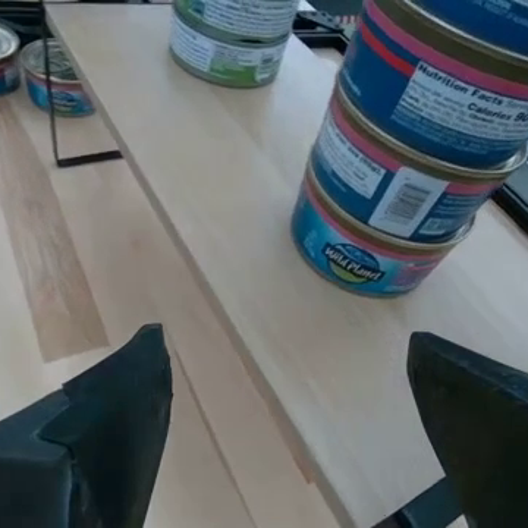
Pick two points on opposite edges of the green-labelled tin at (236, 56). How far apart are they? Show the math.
Physical size ~ 7.8 cm
Edges: (170, 41), (279, 66)
Size in pixels = sqrt((279 - 170)**2 + (66 - 41)**2) = 112 px
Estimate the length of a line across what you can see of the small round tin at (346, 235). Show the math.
Physical size ~ 7.2 cm
Edges: (292, 217), (436, 265)
Size in pixels = sqrt((436 - 292)**2 + (265 - 217)**2) = 152 px
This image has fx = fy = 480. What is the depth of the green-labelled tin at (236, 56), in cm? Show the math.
Distance from the camera = focal length * physical size / size in pixels = 480 * 7.8 / 112 = 33.4 cm
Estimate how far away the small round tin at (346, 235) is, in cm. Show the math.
Distance from the camera = focal length * physical size / size in pixels = 480 * 7.2 / 152 = 22.7 cm
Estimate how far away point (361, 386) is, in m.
0.202
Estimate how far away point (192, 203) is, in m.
0.251
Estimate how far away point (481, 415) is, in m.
0.078
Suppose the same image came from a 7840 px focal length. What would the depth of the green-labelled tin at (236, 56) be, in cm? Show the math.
Distance from the camera = focal length * physical size / size in pixels = 7840 * 7.8 / 112 = 546.0 cm
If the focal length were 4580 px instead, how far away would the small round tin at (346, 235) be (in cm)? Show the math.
Distance from the camera = focal length * physical size / size in pixels = 4580 * 7.2 / 152 = 216.9 cm
